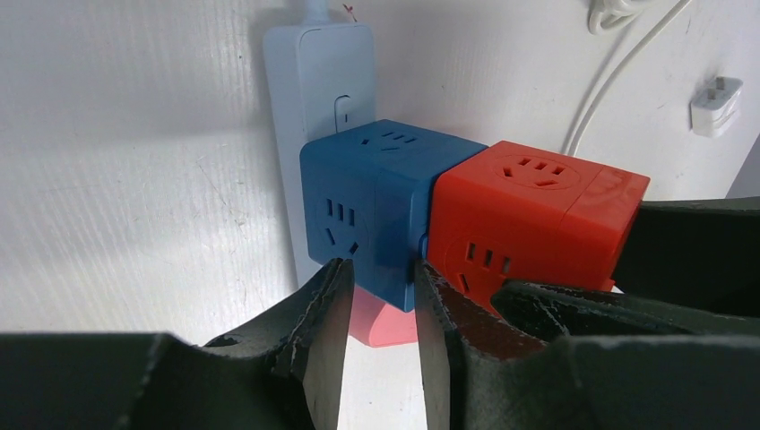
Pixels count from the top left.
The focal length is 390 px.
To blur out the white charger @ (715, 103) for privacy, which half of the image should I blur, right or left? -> Right
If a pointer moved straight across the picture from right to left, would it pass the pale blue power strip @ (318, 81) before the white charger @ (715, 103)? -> No
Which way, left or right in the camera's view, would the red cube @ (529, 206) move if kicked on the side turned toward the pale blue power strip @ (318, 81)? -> Right
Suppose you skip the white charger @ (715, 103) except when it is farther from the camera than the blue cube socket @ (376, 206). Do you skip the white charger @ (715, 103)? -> No
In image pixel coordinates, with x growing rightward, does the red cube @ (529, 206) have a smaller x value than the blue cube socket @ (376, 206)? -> No
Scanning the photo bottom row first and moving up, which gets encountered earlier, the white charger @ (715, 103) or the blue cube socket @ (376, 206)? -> The blue cube socket
